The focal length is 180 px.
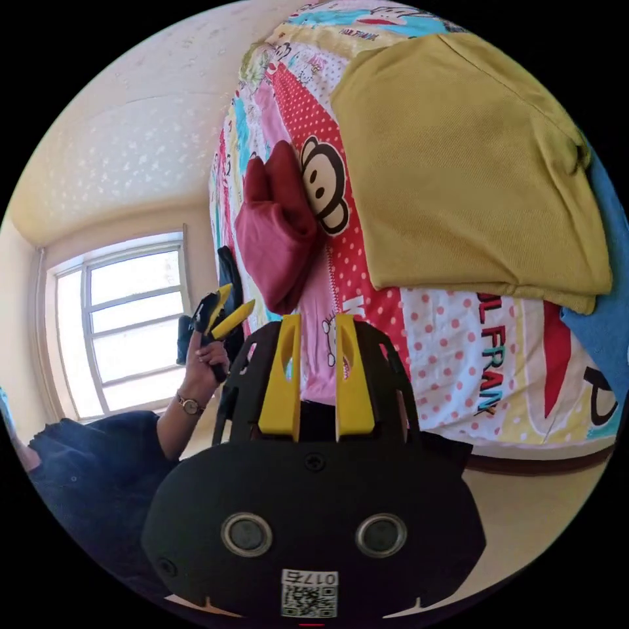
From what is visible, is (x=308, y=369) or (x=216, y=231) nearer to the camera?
(x=308, y=369)

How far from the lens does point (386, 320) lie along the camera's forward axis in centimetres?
18.7

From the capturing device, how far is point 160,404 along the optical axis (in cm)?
131.6

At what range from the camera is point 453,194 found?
8.8 centimetres

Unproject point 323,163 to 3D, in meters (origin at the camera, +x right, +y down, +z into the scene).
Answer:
(0.014, -0.233, 0.209)

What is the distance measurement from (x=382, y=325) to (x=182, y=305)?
1978 mm

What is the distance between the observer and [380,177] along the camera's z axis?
0.410 feet

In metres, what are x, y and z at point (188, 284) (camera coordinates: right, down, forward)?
(-1.158, -0.344, 1.435)

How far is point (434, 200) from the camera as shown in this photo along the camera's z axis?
0.332 feet

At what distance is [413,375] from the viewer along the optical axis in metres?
0.165

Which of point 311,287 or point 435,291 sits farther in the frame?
point 311,287

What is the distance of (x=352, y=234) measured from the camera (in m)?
0.205

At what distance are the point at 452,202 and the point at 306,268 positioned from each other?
22.2 centimetres

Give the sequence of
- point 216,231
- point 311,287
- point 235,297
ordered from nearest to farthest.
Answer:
point 311,287 < point 235,297 < point 216,231

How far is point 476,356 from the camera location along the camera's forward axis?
111 mm

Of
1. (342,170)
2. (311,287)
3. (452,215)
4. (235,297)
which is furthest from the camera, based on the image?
(235,297)

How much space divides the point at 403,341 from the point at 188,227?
81.31 inches

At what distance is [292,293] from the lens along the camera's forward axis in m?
0.309

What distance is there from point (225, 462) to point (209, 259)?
6.202ft

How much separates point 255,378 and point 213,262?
6.037ft

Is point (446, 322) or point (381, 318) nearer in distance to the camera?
point (446, 322)

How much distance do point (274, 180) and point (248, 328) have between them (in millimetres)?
582

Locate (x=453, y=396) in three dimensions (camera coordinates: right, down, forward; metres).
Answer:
(0.124, 0.066, 0.127)
